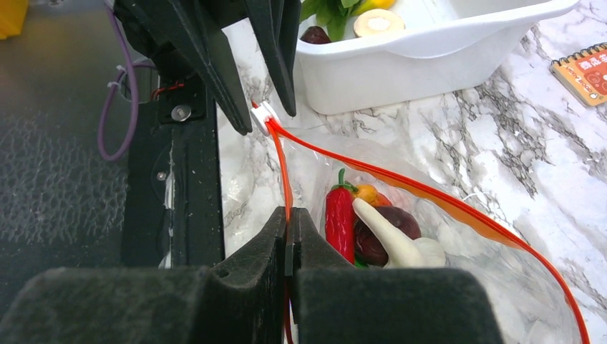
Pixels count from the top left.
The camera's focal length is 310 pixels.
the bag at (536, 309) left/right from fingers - Right: 24.7 cm
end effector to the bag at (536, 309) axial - 1.1 cm
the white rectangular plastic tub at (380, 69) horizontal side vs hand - Right
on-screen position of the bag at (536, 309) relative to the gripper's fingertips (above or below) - Below
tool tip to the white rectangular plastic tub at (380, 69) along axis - 22.7 cm
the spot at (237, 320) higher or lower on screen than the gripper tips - Lower
